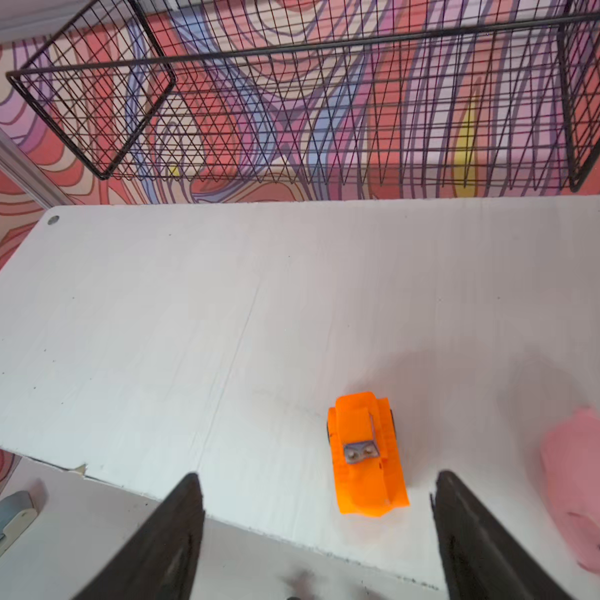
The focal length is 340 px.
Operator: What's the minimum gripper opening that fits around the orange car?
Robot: roughly 2.8 cm
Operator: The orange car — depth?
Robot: roughly 13.4 cm
